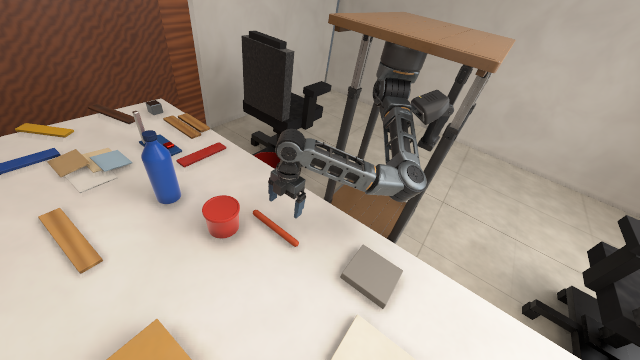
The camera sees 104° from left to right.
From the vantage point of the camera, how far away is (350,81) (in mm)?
3706

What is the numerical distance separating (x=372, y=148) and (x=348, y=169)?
2.21 m

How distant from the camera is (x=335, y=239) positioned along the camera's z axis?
2.723 ft

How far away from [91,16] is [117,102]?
479mm

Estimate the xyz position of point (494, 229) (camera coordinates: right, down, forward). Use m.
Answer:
(1.453, 0.412, 2.097)

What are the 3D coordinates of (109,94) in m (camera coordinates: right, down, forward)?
(-1.322, -0.537, 1.581)

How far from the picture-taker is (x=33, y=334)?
52.6 centimetres

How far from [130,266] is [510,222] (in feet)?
8.70

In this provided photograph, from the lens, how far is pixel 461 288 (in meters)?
0.76

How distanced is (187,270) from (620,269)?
1.78 metres

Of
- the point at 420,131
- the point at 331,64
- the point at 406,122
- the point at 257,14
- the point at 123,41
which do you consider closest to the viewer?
the point at 406,122

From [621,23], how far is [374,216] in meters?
2.62

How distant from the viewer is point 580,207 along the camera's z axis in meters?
2.54

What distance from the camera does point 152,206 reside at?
81.8 cm

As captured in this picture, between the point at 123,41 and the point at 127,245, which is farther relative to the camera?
the point at 123,41

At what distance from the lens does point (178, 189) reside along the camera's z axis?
83.6cm

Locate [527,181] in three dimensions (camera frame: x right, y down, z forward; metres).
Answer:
(2.273, 0.016, 2.757)

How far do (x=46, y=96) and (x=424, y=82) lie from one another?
3384mm

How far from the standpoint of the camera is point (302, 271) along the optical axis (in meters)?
0.73

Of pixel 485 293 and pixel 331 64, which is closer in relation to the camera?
pixel 485 293

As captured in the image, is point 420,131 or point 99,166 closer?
point 99,166

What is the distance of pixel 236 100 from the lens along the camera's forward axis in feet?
8.81

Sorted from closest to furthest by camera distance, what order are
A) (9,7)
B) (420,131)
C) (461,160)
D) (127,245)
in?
(127,245)
(9,7)
(461,160)
(420,131)
